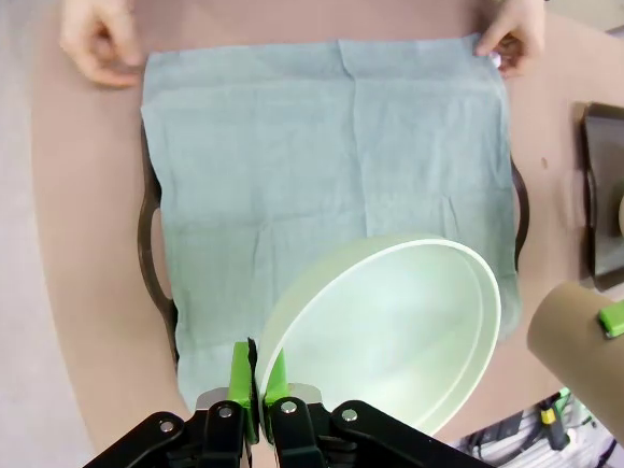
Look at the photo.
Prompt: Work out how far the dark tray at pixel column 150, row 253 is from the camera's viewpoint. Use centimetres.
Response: Close to 32.4 cm.

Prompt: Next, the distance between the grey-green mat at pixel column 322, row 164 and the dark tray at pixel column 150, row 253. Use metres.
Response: Around 0.183 m.

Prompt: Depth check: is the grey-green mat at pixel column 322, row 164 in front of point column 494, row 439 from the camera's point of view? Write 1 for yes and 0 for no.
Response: 1

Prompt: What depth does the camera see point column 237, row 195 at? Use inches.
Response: Point column 237, row 195 sits about 14.2 in away.

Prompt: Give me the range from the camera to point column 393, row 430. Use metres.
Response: The depth is 0.094 m.

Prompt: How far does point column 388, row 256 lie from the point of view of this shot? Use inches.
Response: Roughly 5.9 in from the viewpoint.

